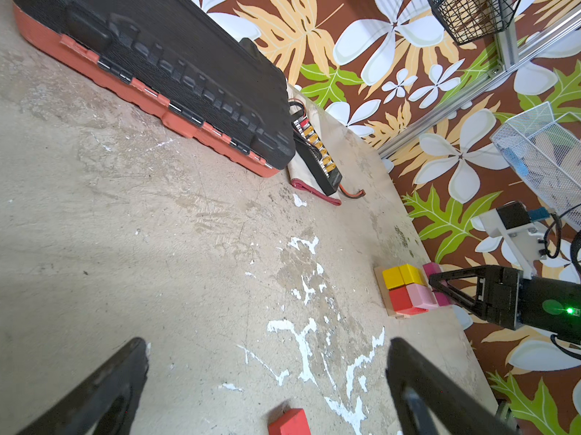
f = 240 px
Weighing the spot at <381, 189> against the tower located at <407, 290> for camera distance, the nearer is the tower located at <407, 290>.
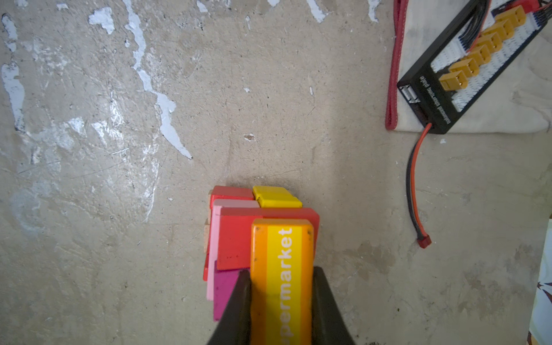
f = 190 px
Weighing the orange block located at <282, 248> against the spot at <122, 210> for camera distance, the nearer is the orange block located at <282, 248>.
